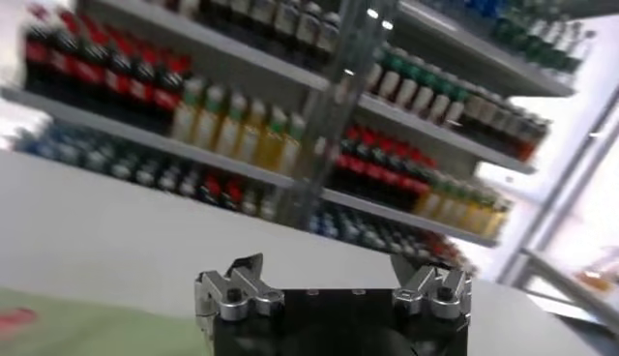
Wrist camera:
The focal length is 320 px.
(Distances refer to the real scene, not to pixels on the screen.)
Kindly provide the distance between the spot at pixel [348, 160] and the spot at pixel [68, 181]. Round it. Don't use digits.
Answer:
Eighty-seven centimetres.
What's the spatial distance between the spot at pixel [220, 131] and the spot at pixel [406, 152]? Round it. Don't use digits.
Answer:
Seventy-one centimetres.
Does the spot at pixel [106, 145] lie beyond 50 centimetres of the camera?
Answer:
Yes.
What distance separates the spot at pixel [348, 160] from the camera? Round it. Don't use digits.
Answer:
One hundred seventeen centimetres.
What's the distance from my viewpoint to the spot at pixel [351, 160]? Round it. Don't use digits.
Answer:
One hundred eighteen centimetres.
is the spot at pixel [68, 181] behind the spot at pixel [62, 122] depth-wise
Answer:
No.
